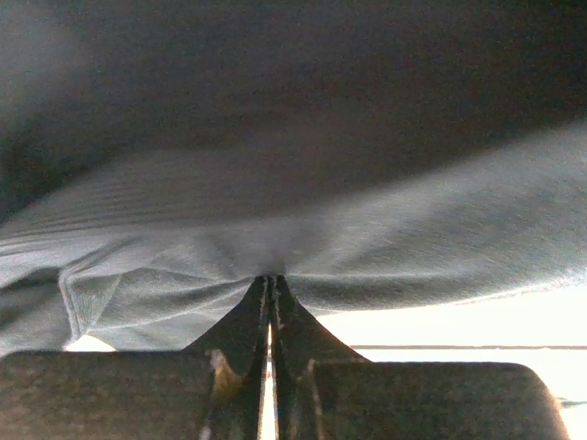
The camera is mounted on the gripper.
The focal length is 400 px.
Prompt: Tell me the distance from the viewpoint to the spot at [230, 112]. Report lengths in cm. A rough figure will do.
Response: Approx. 9 centimeters

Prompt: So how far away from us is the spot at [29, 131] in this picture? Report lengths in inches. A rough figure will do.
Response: Approx. 4 inches

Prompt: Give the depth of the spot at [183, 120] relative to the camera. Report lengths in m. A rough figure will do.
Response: Approx. 0.09 meters

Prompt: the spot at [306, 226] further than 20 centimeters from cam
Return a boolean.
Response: False

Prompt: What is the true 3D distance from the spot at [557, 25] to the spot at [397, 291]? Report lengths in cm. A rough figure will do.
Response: Approx. 11 centimeters

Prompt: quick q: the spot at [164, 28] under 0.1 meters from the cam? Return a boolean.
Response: True

